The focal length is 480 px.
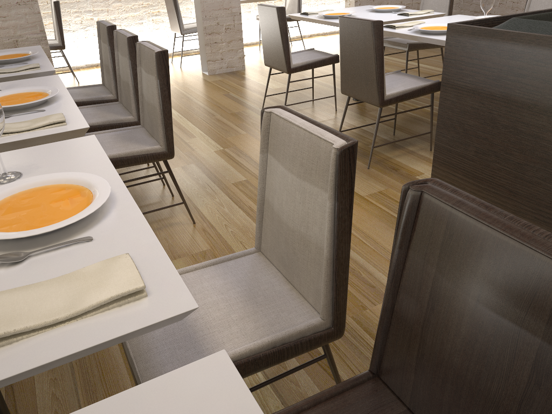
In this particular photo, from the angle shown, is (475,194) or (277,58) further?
(277,58)

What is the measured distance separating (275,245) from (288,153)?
0.30 meters

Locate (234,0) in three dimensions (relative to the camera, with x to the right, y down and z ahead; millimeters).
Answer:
(-474, -2139, 5489)

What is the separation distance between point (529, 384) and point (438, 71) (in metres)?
5.08

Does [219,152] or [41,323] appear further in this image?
[219,152]

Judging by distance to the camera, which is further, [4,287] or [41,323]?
[4,287]

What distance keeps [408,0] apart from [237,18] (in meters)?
2.61

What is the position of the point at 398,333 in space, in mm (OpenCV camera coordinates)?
(241, 288, 938)

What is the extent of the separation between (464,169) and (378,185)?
0.80m

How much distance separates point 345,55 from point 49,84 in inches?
68.2

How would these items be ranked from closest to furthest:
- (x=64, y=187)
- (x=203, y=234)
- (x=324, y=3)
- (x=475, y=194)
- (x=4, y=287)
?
(x=4, y=287) → (x=64, y=187) → (x=475, y=194) → (x=203, y=234) → (x=324, y=3)

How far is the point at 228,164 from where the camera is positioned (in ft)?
10.6

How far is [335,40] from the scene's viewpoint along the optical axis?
7.44 metres

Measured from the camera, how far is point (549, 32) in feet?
5.71

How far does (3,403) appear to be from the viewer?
123 centimetres

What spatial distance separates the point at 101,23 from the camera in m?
3.24

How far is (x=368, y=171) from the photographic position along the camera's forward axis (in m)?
3.04

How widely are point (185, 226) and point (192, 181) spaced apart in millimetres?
555

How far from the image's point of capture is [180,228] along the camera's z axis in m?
2.51

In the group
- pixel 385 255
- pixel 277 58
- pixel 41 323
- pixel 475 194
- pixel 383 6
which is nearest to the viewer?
pixel 41 323

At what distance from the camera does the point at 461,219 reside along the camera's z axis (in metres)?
0.75

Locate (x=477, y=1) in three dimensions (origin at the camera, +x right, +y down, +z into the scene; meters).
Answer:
(2.90, -2.66, 6.86)

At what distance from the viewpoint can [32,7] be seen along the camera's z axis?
458cm
